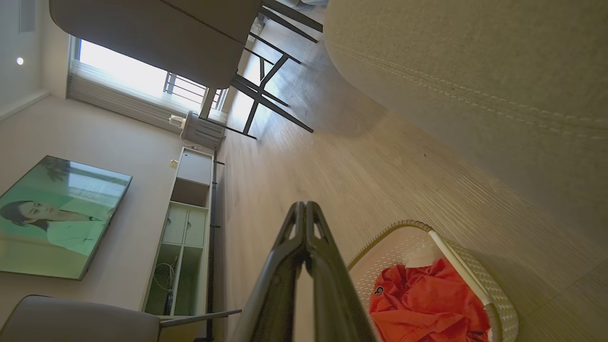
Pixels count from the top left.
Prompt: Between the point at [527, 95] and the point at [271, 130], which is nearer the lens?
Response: The point at [527, 95]

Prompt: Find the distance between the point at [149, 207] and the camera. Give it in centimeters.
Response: 247.2 centimeters

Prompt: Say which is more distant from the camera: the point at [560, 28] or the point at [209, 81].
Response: The point at [209, 81]

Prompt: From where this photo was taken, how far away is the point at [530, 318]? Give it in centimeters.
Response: 33.9 centimeters

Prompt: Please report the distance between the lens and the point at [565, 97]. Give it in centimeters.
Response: 12.9 centimeters

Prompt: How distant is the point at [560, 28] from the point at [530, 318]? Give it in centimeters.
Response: 42.6 centimeters

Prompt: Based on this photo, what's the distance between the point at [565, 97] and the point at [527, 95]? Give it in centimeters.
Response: 2.1 centimeters

